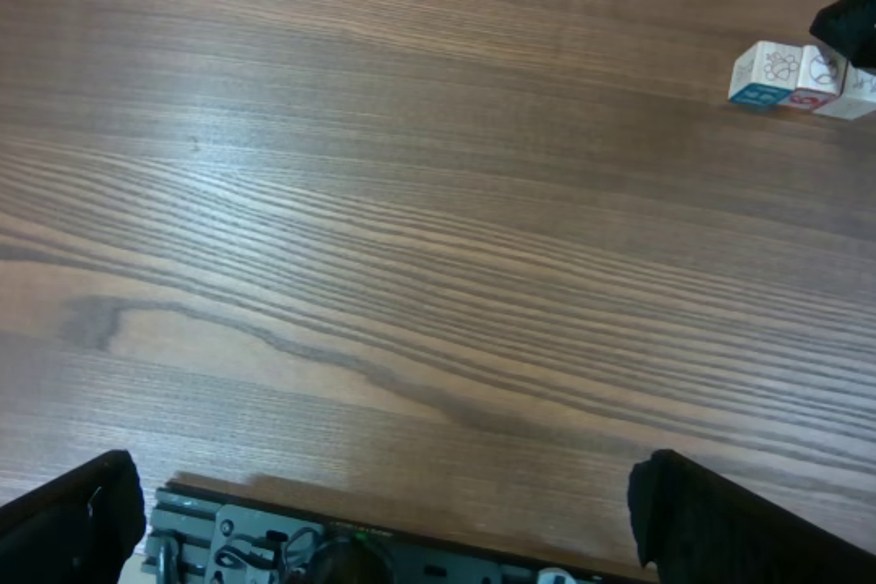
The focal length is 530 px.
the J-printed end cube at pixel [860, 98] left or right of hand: Right.
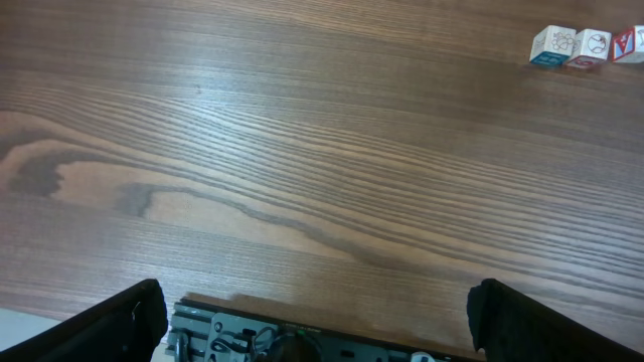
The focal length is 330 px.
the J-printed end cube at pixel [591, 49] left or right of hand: Right.
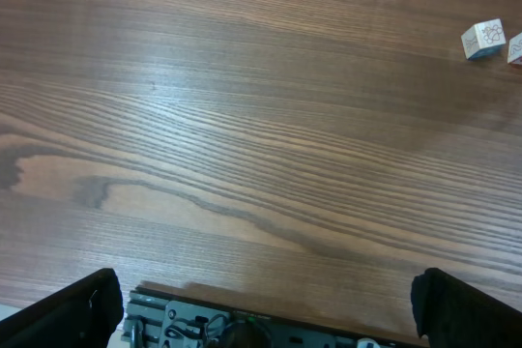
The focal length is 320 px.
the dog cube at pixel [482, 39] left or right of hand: Right.
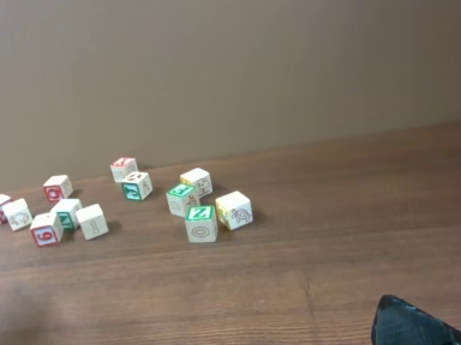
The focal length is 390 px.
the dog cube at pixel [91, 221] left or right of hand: Left.
